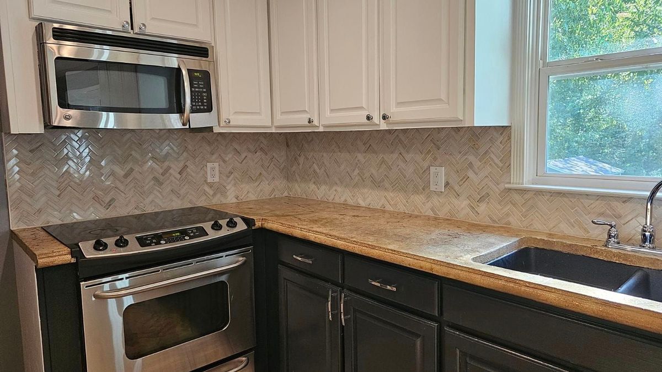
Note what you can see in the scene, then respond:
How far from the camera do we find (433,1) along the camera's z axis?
66.2 inches

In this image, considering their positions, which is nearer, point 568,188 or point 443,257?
point 443,257

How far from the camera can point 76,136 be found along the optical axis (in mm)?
2180

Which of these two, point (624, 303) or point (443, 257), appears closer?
point (624, 303)

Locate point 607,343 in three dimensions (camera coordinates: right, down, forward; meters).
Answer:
(0.66, 0.38, 1.06)

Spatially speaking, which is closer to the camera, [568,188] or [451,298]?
[451,298]

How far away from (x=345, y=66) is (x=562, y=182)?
1.06m

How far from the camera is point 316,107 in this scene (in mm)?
2244

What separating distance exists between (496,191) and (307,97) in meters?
1.04

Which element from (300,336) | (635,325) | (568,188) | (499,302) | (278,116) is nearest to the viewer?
(635,325)

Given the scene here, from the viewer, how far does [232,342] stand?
2.10 m

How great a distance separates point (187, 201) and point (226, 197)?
0.79 feet

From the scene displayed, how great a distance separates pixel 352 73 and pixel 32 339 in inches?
70.4

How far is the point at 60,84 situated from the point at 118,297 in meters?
0.90

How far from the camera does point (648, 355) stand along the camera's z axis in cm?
100

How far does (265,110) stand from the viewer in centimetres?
246

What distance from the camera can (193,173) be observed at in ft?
8.41

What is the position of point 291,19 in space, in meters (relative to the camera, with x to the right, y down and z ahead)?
(-0.21, -0.88, 2.33)

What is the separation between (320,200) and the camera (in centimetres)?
276

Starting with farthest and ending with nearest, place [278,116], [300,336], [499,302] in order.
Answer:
[278,116] > [300,336] > [499,302]

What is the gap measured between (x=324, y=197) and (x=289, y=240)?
0.74 meters

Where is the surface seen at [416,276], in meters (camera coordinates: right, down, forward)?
(0.29, 0.30, 1.48)

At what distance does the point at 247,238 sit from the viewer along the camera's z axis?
212cm
